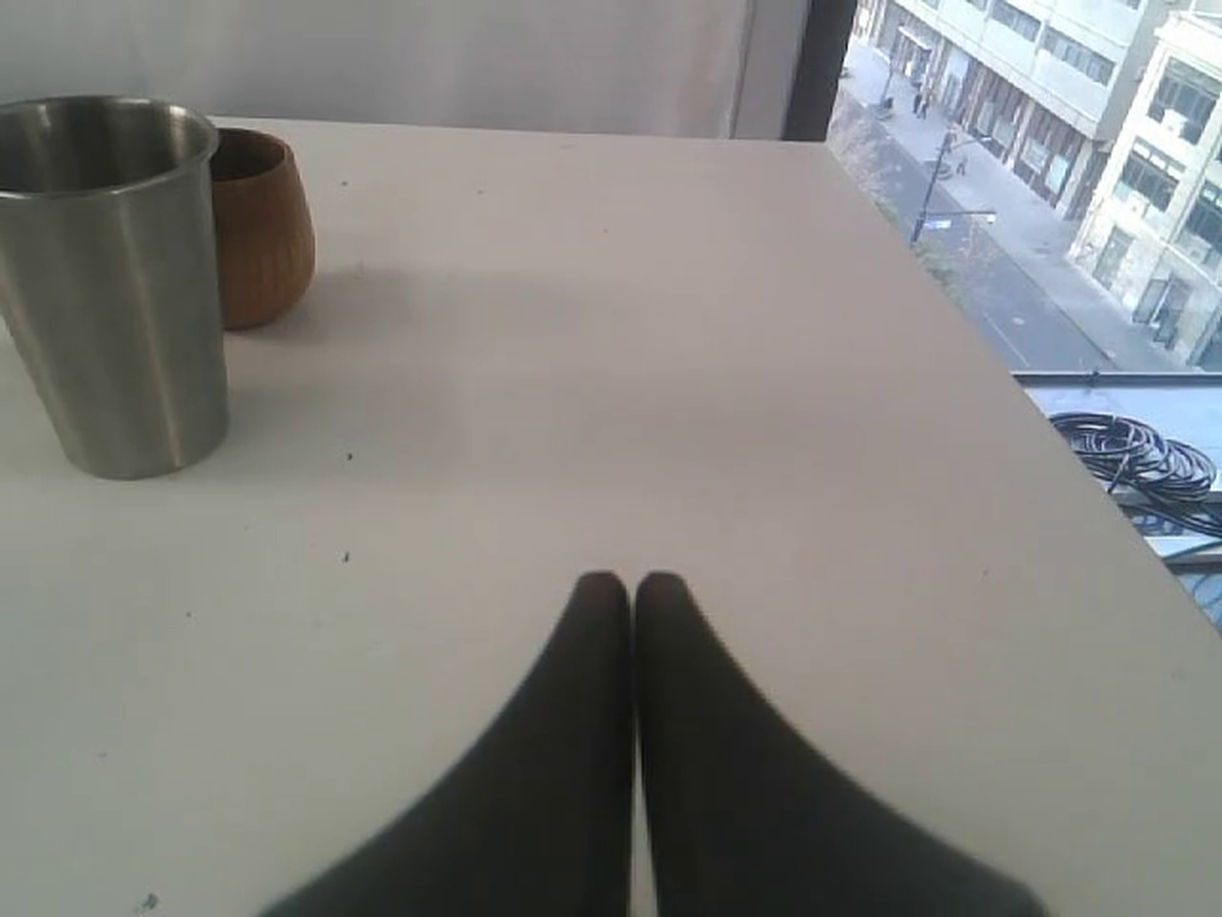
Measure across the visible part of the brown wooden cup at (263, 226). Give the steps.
Physical span ~ 9.3 cm
Edge pixels: (256, 133), (271, 320)
Span in the image = sqrt((271 - 256)**2 + (320 - 133)**2) = 188 px
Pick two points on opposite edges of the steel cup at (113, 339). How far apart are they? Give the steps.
Physical span ~ 15.0 cm
Edge pixels: (103, 98), (119, 478)
Span in the image = sqrt((119 - 103)**2 + (478 - 98)**2) = 380 px
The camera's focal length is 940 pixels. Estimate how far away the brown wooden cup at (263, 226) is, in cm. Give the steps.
Depth = focal length * physical span / span in the image = 940 * 9.3 / 188 = 46.5 cm
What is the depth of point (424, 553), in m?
0.372
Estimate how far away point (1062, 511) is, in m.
0.439
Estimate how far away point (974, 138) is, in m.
1.868
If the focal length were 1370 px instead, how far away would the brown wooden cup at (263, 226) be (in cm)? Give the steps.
Depth = focal length * physical span / span in the image = 1370 * 9.3 / 188 = 67.8 cm
